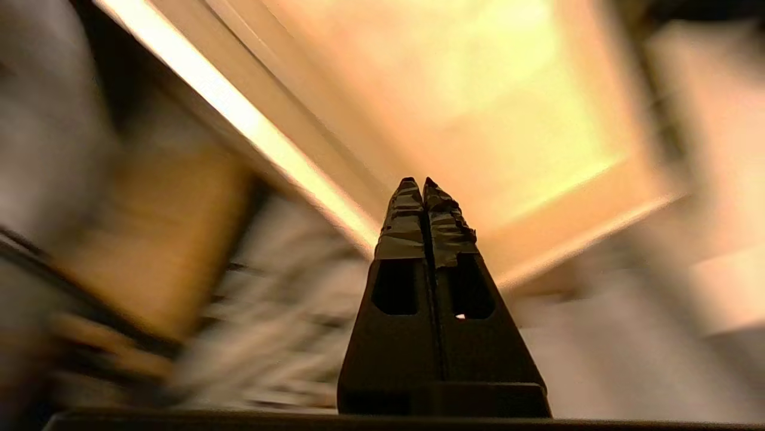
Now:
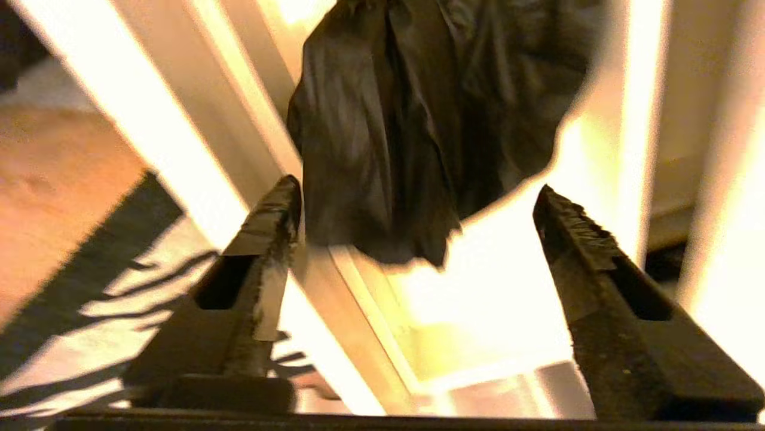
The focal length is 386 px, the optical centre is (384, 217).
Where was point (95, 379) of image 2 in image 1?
[255, 379]
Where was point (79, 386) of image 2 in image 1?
[245, 388]
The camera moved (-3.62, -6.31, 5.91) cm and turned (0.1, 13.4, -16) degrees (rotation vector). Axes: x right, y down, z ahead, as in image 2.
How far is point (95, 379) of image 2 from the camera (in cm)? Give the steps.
Same point in image 1: (255, 379)
Lens distortion: small
Corrected for the turn = (255, 379) rotated by (-0.1, -13.4, 16) degrees = (97, 340)
Shift in y = 340 − 379 = -39 px
Pixels from centre = 340 − 217 = 123 px
Depth = (focal length × move down − pixels from centre × move ahead) / shift = (386 × (-6.31) − 123 × 5.91) / (-39) = (-2435.66 − 726.93) / (-39) = -3162.59 / (-39) = 81.1 cm
